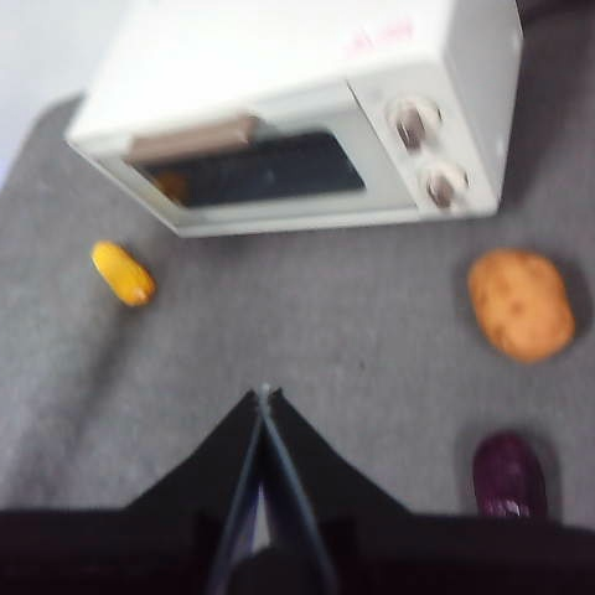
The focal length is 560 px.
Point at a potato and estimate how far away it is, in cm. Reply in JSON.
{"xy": [518, 290], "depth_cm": 39.5}
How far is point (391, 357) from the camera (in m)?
0.48
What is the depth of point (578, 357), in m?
0.41
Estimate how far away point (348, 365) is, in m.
0.50
